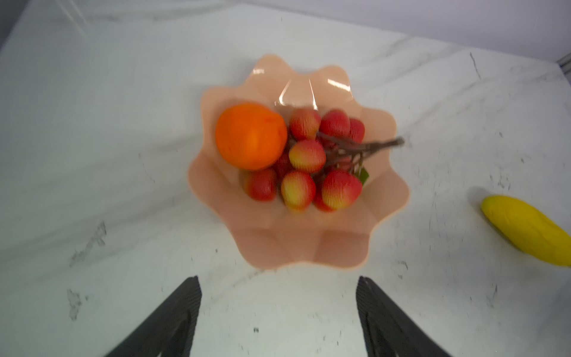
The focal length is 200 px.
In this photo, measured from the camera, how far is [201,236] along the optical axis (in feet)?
0.789

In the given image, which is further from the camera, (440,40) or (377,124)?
(440,40)

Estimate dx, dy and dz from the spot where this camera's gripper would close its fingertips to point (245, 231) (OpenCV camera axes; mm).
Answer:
(-36, 2, 111)

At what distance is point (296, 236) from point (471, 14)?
59.4cm

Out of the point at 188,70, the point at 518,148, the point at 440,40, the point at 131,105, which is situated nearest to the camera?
the point at 131,105

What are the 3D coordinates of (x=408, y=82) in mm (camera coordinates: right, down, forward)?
(248, -171, 393)

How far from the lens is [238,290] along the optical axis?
9.00 inches

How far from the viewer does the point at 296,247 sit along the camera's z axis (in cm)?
21.6

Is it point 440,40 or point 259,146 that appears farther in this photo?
point 440,40

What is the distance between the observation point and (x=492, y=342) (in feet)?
0.846

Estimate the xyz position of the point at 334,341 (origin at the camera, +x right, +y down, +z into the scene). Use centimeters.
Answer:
(6.0, 17.6, 22.8)

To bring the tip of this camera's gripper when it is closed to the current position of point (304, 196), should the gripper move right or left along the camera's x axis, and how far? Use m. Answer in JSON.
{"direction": "right", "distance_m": 0.024}

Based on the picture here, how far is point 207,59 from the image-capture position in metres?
0.327

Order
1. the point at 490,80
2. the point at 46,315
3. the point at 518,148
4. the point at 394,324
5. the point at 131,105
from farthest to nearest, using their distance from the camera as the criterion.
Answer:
the point at 490,80 → the point at 518,148 → the point at 131,105 → the point at 46,315 → the point at 394,324

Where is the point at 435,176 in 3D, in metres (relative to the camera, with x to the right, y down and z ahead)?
(0.253, 0.001, 0.330)

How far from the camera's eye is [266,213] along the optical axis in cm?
24.2

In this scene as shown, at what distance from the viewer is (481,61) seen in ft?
1.500

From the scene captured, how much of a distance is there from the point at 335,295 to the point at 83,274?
0.278m

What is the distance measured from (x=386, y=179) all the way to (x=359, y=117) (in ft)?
0.296

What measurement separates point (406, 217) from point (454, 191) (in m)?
0.109

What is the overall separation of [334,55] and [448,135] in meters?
0.250

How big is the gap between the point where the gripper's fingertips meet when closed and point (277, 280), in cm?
15.9

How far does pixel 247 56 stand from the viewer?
0.344 metres

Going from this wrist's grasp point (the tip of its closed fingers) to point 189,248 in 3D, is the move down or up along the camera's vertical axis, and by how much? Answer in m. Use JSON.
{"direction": "down", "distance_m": 0.028}

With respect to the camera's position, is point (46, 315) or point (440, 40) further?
point (440, 40)

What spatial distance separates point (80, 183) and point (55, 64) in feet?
0.587

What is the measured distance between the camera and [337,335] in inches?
9.07
